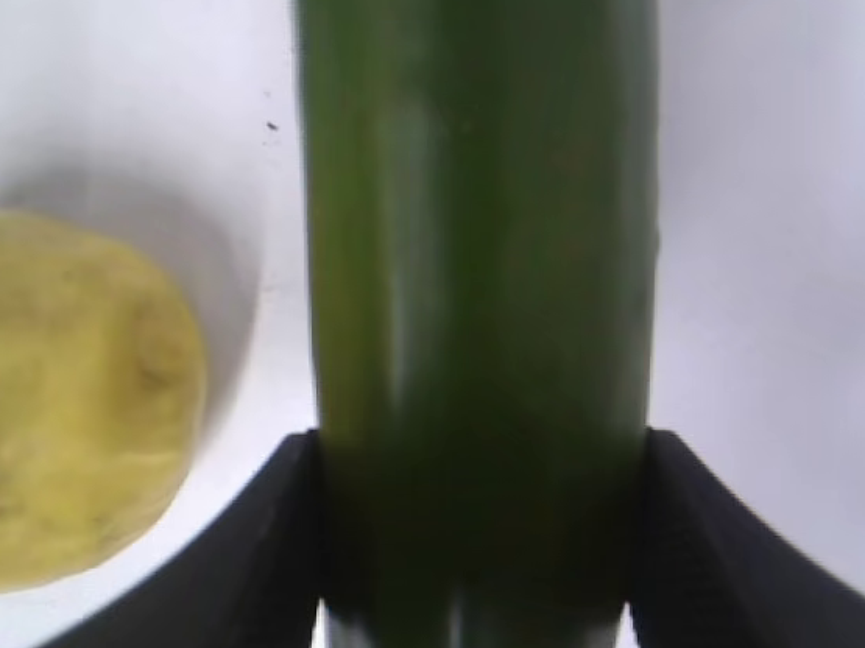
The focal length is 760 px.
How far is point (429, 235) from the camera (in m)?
0.09
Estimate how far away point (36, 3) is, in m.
0.17
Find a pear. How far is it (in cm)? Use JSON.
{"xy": [77, 408], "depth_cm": 13.1}
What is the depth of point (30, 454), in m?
0.13
